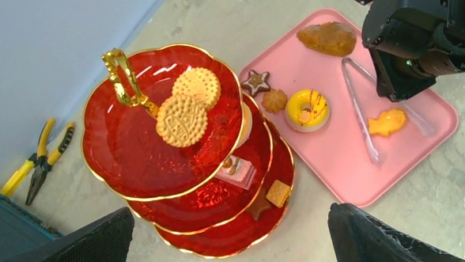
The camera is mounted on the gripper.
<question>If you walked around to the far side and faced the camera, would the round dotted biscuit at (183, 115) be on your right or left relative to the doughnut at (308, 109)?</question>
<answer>right</answer>
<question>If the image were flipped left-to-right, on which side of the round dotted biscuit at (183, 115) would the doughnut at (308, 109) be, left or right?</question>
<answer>left</answer>
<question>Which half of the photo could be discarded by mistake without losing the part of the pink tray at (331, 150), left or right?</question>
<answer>left</answer>
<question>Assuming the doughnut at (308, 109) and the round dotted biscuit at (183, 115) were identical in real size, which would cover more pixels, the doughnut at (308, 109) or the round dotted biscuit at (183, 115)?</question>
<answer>the round dotted biscuit</answer>
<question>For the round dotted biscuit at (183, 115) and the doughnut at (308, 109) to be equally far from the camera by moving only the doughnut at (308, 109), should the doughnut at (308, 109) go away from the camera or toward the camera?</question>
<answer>toward the camera</answer>
